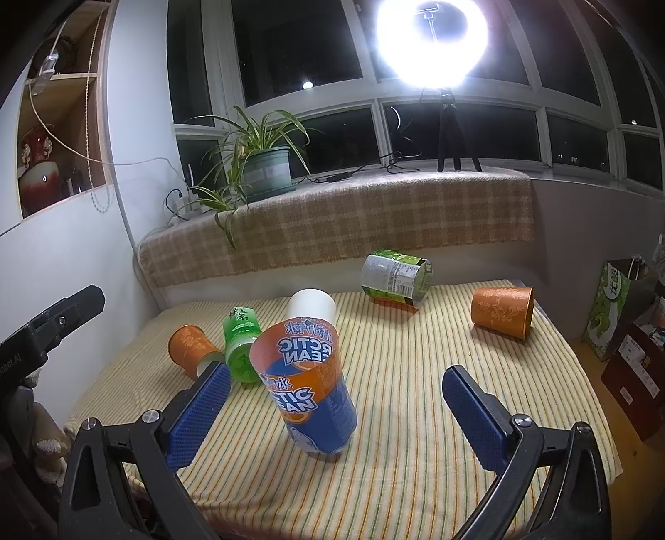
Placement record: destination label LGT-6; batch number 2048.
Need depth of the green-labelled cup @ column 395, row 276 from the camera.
377 mm
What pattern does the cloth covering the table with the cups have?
Thin coloured stripes
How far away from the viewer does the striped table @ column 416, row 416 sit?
231 mm
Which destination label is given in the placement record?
The destination label is LGT-6.
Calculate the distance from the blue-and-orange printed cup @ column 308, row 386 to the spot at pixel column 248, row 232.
398 mm
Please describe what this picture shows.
Several cups and a green-labelled container rest on a cloth-covered table in front of a robotic gripper, with a potted plant and a glowing ring light on a ledge beneath dark windows.
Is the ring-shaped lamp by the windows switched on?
Yes, it is lit.
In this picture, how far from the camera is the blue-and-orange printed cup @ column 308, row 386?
159 mm
